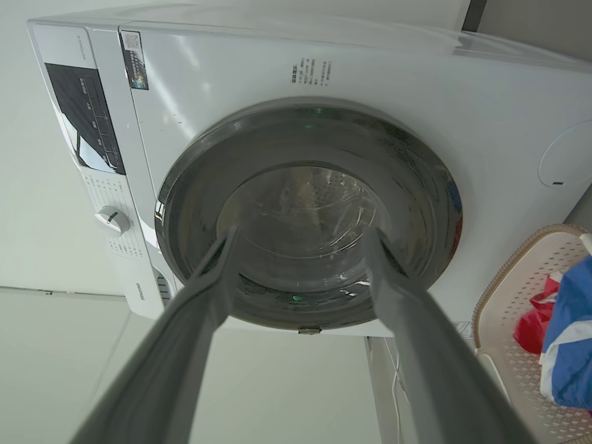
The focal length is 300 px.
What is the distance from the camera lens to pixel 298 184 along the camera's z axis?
506 millimetres

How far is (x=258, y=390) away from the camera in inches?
49.10

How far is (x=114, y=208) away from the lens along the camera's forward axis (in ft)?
1.670

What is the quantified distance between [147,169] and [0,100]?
88.1 centimetres

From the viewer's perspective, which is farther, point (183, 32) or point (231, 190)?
point (231, 190)

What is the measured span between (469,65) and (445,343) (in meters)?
0.401

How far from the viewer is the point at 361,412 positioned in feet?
4.035

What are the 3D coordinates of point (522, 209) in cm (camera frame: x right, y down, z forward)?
(37.2, -2.1, 49.1)

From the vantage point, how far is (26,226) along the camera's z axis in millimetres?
1225

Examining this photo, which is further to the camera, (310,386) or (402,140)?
(310,386)

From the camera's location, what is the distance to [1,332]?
127.5 cm

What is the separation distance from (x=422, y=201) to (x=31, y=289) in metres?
1.847

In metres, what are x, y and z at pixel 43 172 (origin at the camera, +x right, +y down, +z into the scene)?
(-0.900, -0.177, 1.063)

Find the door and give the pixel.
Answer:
(417,185)

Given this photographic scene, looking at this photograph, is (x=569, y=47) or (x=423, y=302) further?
(x=569, y=47)

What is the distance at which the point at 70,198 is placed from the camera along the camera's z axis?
3.722 ft

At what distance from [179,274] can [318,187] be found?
0.945ft

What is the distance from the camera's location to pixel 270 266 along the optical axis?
0.624 m
